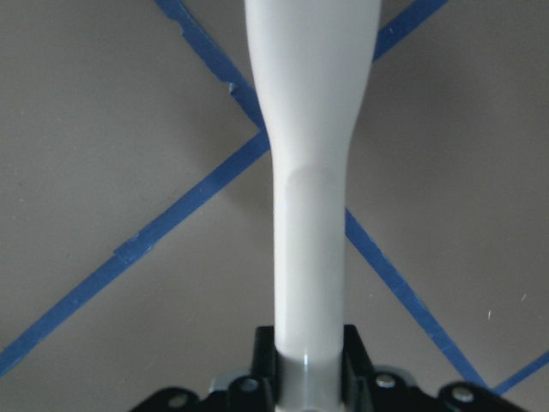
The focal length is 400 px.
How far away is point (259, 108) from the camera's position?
0.184 meters

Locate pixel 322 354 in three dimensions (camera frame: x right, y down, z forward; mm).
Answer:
(14, 47, 124)

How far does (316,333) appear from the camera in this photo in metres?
0.123

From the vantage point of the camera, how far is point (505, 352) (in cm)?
26.5

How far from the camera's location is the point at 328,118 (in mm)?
110

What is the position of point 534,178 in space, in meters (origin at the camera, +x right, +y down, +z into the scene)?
(0.142, -0.014, 0.220)

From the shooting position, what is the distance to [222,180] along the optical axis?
0.639ft

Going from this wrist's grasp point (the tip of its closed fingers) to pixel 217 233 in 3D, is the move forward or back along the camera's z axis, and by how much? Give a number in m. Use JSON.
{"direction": "forward", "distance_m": 0.045}

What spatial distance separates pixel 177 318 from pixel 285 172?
0.139m

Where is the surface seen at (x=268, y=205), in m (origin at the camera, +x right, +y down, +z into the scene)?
(-0.006, 0.001, 0.203)

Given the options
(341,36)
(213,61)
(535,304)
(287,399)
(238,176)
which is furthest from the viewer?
(535,304)

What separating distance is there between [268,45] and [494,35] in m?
0.139

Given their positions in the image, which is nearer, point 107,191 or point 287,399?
point 287,399

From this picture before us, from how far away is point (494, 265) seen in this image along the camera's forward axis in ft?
0.778

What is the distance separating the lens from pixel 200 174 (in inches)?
7.56

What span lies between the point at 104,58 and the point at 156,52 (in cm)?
2.2

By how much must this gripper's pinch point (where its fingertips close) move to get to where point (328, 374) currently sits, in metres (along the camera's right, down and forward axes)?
(0.005, -0.006, -0.034)

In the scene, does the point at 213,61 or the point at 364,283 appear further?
the point at 364,283

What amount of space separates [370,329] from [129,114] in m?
0.180

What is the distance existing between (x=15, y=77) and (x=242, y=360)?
0.185 metres

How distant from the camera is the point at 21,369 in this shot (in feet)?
0.715

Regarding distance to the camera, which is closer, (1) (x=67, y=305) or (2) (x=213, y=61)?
(2) (x=213, y=61)

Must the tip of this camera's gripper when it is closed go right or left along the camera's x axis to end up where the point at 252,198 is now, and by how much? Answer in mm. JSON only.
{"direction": "left", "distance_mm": 24}

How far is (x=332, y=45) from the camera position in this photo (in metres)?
0.105

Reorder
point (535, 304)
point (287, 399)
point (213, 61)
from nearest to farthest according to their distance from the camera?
point (287, 399) → point (213, 61) → point (535, 304)

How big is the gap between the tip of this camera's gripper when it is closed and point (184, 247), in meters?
0.084

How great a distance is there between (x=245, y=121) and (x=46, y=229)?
0.360 feet
